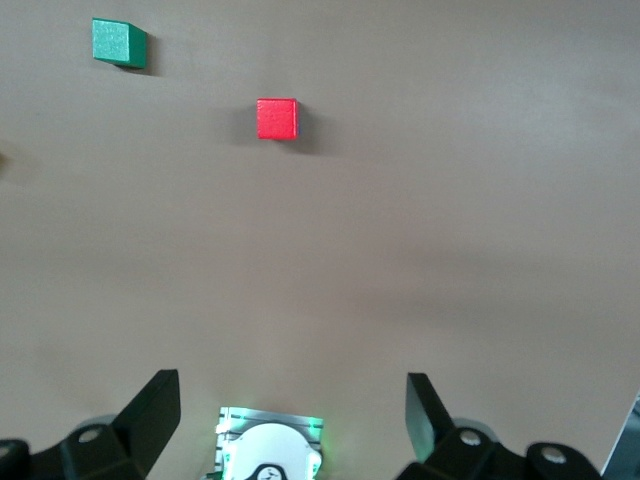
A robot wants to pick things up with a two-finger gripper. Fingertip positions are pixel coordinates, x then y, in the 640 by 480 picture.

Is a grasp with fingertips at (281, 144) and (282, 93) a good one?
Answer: Yes

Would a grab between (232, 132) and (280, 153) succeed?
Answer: No

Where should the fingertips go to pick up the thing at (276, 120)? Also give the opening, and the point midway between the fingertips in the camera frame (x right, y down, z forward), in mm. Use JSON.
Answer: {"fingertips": [[253, 119], [305, 120]], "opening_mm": 74, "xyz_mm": [-60, -171, 543]}

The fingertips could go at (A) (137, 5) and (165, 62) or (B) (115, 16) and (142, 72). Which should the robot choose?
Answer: B

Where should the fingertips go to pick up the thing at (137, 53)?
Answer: [[91, 41], [154, 50]]

